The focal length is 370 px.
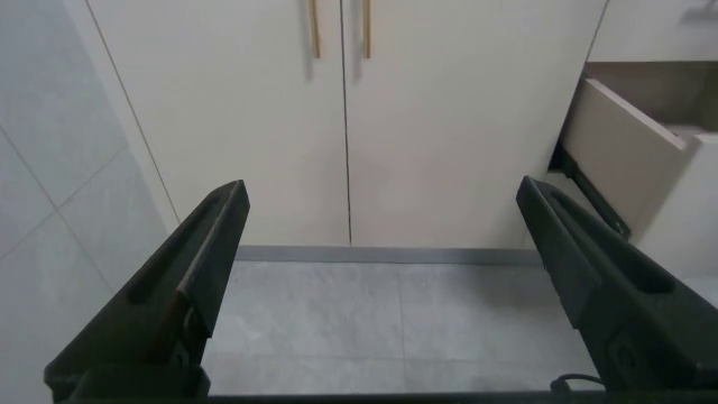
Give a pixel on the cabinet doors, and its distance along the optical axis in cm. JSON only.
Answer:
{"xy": [337, 101], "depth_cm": 68.0}

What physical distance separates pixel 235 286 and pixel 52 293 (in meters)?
0.437

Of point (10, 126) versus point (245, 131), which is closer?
point (10, 126)

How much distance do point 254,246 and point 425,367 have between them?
0.534 m

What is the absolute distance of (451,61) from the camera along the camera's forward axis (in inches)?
24.66

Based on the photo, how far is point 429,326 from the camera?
872mm

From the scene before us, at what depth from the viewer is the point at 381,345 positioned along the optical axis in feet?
2.745

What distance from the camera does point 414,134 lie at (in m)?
0.719

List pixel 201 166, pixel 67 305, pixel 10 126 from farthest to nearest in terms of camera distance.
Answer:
1. pixel 201 166
2. pixel 67 305
3. pixel 10 126

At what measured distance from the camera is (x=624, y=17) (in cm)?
57.6

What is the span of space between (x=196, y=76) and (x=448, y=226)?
622 millimetres

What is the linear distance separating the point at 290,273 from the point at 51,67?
668 mm

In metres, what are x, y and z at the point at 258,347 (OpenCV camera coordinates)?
(-0.227, 0.323, 0.835)

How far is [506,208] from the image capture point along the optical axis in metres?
0.835

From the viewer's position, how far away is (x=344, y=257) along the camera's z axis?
1025 millimetres

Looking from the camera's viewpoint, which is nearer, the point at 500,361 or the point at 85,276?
the point at 85,276

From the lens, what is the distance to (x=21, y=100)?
1.662 ft

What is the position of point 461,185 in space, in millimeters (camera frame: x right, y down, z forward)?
(229, -46, 797)
